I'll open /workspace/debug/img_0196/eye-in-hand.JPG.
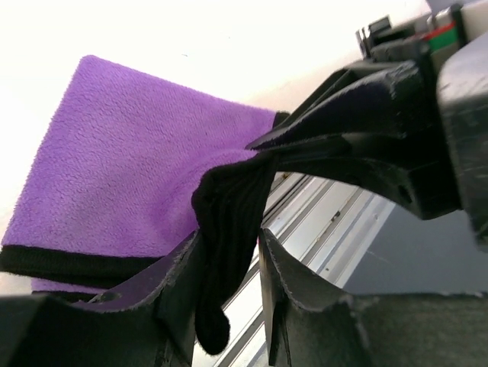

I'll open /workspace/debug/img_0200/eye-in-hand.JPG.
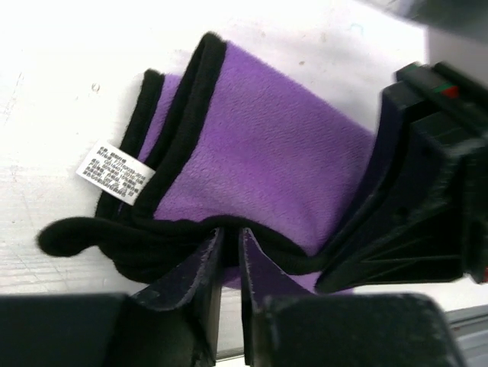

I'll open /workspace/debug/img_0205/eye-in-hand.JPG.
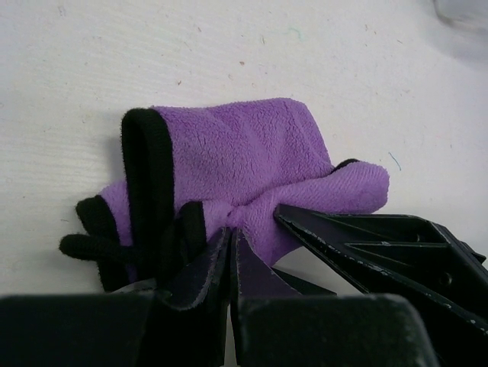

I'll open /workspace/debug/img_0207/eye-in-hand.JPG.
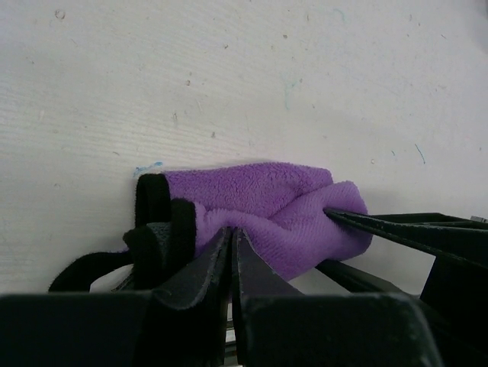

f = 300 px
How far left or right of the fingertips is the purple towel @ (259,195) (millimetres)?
14 mm to the right
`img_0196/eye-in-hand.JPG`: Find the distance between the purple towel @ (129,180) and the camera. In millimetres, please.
175 mm
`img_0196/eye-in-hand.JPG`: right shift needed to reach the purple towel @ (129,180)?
no
